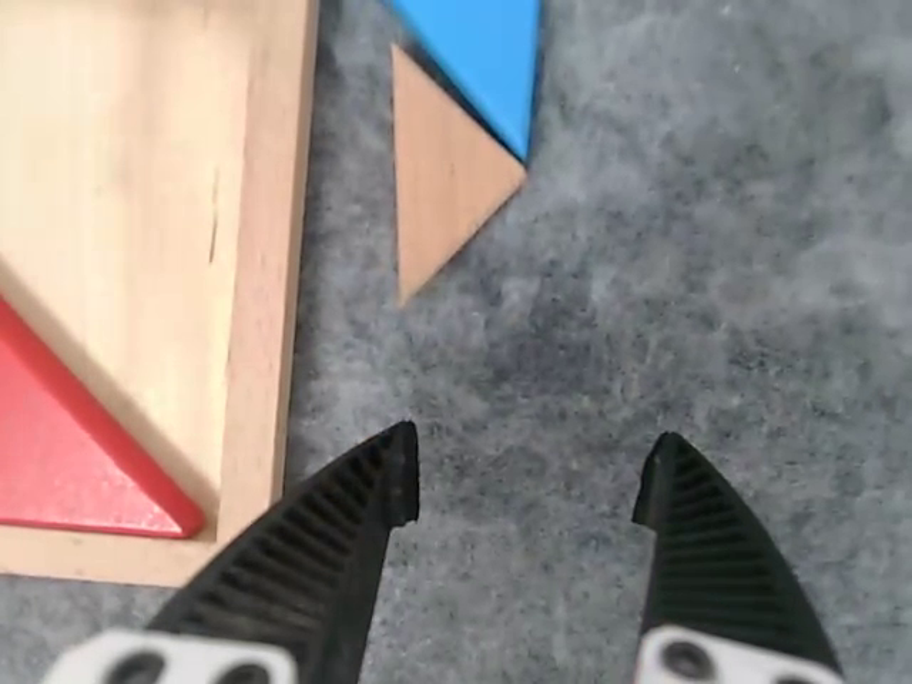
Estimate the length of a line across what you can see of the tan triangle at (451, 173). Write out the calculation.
Physical size ≈ 2.5 cm
Opposite edges: (395, 175), (526, 172)
Size in the image = √((526 − 395)² + (175 − 172)²) = 131 px
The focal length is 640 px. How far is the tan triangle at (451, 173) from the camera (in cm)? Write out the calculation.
Depth = focal length × physical size ÷ size in the image = 640 × 2.5 ÷ 131 = 12.2 cm
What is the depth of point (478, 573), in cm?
13.7
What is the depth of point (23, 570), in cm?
12.3
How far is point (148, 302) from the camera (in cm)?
12.7
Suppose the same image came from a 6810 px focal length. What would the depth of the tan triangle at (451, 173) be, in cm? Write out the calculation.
Depth = focal length × physical size ÷ size in the image = 6810 × 2.5 ÷ 131 = 130.0 cm
